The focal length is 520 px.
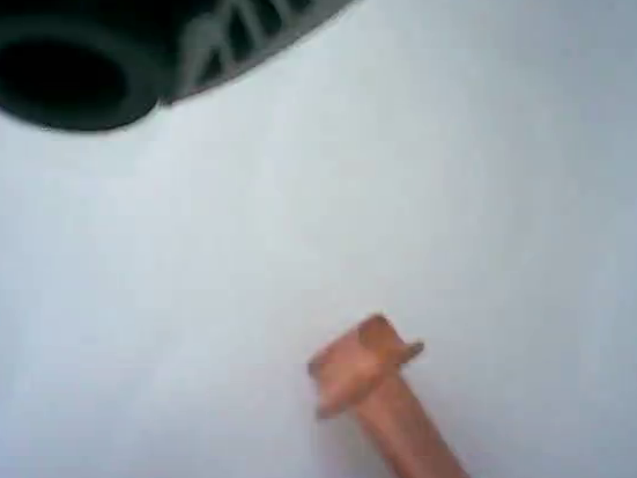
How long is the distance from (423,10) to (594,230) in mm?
111

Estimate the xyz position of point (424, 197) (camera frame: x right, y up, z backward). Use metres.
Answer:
(0.043, 0.017, -0.213)

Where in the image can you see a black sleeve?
(60,72)

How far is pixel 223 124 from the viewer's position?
202 millimetres

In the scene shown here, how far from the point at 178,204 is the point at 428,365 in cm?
12.9

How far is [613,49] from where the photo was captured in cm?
19.8

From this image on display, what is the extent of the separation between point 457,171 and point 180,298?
126 millimetres

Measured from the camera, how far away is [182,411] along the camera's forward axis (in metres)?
0.24

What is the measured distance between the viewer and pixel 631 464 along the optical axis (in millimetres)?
255

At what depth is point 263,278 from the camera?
0.726 feet

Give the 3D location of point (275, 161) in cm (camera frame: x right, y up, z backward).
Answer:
(-1.7, 3.1, -20.7)

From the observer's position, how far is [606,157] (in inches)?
8.27

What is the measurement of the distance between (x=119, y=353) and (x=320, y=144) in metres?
0.13

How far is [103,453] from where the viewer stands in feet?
0.81

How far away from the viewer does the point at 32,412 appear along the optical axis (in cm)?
23.8
